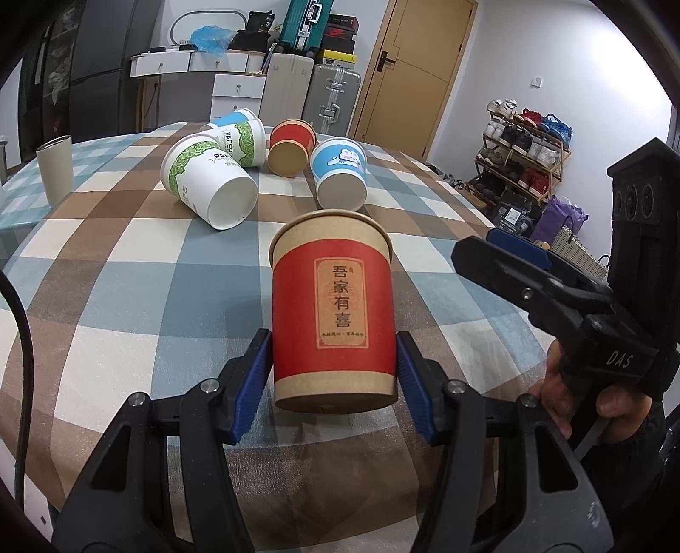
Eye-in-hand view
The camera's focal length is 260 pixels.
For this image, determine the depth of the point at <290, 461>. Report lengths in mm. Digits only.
111
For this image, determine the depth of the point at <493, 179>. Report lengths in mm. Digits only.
1939
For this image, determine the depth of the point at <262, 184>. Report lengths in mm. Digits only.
339
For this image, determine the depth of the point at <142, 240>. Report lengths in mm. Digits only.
196
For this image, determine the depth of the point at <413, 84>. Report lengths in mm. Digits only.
2438
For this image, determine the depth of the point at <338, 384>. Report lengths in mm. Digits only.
92
